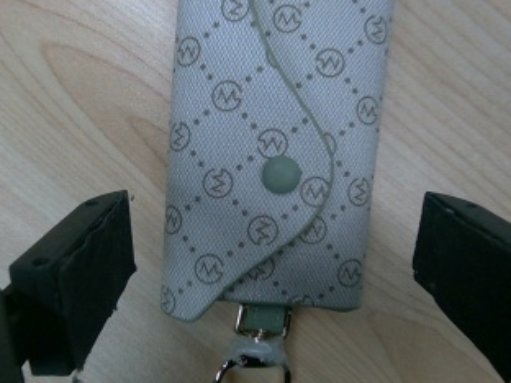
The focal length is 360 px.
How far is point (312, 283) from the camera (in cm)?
10.6
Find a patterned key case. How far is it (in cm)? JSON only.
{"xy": [282, 51], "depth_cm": 10.2}
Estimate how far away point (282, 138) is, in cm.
9.9
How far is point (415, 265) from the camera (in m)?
0.093
